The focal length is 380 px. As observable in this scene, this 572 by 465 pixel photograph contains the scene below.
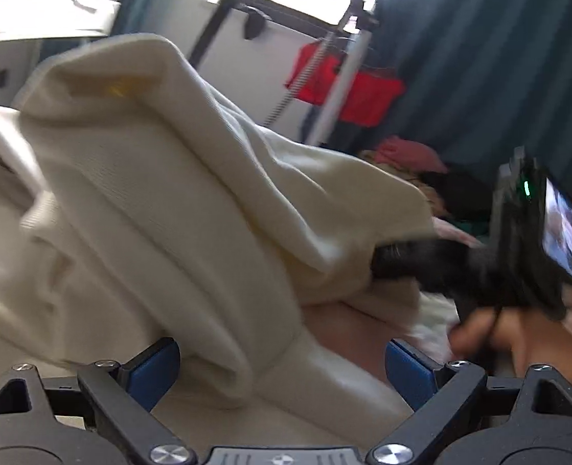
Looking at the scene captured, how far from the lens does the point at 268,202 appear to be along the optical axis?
0.202 metres

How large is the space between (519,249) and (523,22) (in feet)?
5.462

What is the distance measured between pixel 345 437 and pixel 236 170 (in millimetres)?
154

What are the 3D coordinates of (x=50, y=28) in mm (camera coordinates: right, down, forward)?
(-840, -747, 1038)

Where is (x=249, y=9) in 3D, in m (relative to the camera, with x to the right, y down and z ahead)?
(-0.162, -1.001, 1.502)

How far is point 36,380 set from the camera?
0.076 meters

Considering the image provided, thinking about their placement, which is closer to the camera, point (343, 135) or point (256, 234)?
point (256, 234)

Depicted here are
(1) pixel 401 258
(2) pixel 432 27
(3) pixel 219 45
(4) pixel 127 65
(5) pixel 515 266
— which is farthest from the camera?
(3) pixel 219 45

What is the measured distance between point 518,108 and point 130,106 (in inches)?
68.26

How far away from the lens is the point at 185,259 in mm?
166

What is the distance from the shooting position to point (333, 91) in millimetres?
1025

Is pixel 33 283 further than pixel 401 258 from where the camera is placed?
No

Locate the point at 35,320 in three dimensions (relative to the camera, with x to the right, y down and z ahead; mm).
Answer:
(-123, 42, 155)

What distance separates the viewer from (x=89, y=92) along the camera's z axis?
0.505ft

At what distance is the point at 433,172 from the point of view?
1.364 meters

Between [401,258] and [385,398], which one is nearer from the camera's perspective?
[385,398]

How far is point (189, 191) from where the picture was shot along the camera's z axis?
0.574 ft

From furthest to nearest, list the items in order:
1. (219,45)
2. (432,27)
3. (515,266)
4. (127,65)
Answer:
1. (219,45)
2. (432,27)
3. (515,266)
4. (127,65)

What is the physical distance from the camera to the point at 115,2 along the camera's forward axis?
52.54 inches

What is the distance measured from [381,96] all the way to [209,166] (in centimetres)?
112.4

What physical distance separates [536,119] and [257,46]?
1303mm

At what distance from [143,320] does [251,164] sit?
92mm

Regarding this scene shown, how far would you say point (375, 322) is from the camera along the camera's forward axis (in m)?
0.314
